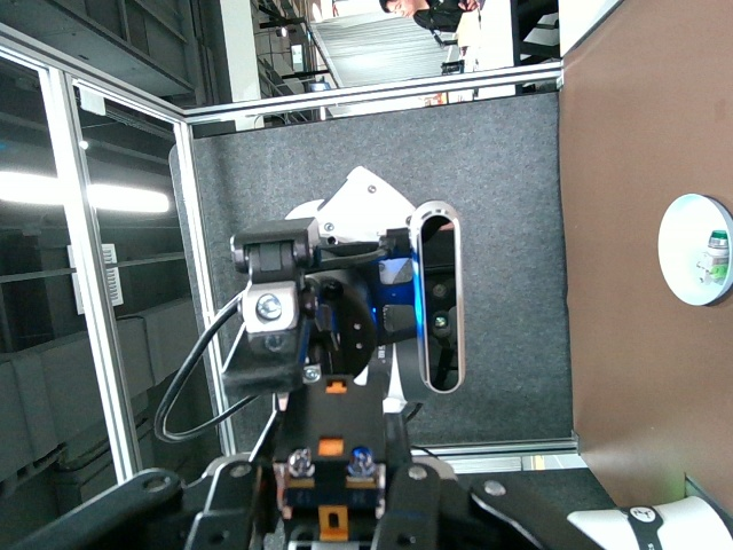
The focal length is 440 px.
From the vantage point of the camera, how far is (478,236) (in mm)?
1454

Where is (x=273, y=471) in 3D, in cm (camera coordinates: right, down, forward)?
(-2.7, 5.5, 12.4)

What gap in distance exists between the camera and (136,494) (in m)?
0.104

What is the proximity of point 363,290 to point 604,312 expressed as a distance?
1070 mm

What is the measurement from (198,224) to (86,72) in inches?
22.86

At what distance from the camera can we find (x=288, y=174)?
153.6 centimetres

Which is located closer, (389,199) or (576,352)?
(389,199)

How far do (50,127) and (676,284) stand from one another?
125.0cm

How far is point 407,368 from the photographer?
12.38 inches

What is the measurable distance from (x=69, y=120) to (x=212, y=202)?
0.670m

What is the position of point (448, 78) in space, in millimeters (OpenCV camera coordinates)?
(239, -601, 1336)

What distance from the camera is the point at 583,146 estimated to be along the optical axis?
1.176 m

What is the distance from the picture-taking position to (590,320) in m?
1.231

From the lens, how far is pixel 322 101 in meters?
1.400

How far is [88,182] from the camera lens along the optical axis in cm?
95.1

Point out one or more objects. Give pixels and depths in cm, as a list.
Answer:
- switch (333, 445): 12.0 cm

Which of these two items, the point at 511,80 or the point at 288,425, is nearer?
the point at 288,425

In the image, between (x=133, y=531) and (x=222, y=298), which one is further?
(x=222, y=298)
